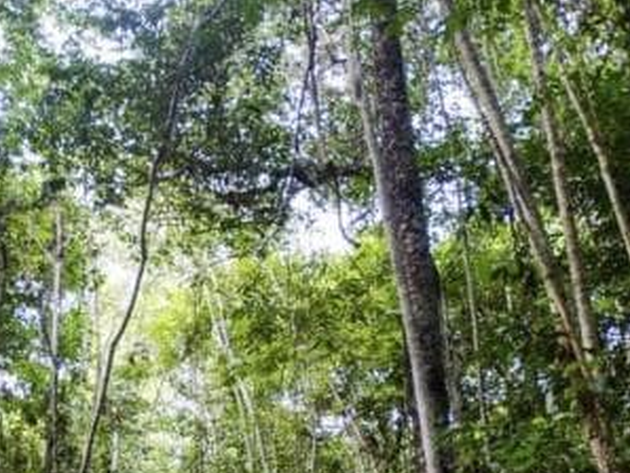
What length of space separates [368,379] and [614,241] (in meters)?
5.63

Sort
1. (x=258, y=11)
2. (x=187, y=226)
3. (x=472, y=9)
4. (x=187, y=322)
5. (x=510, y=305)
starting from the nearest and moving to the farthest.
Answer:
(x=472, y=9)
(x=258, y=11)
(x=510, y=305)
(x=187, y=226)
(x=187, y=322)

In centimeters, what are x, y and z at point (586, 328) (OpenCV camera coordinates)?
(138, 50, 473)

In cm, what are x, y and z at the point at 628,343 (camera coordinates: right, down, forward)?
(199, 72, 593)

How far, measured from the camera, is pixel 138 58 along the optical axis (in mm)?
8732

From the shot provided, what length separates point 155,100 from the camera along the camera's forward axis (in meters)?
8.46

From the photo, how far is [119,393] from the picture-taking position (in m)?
16.9

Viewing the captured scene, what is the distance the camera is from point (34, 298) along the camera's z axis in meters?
12.1

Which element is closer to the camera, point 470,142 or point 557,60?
point 557,60

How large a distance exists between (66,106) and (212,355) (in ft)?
26.6

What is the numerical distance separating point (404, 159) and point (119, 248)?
9785mm

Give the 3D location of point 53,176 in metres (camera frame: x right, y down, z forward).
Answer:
(-3.07, -0.72, 9.82)

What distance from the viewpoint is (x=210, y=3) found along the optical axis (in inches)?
325

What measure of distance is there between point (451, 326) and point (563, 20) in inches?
153

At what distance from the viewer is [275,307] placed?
36.7 ft

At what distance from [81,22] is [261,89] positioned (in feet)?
7.14

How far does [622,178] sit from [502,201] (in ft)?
3.86

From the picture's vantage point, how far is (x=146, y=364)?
1600 centimetres

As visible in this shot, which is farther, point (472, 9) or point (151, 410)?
point (151, 410)

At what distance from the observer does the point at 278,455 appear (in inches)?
640

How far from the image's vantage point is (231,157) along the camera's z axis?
8.87m

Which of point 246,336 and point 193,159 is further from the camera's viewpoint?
point 246,336

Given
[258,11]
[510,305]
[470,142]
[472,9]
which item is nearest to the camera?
[472,9]
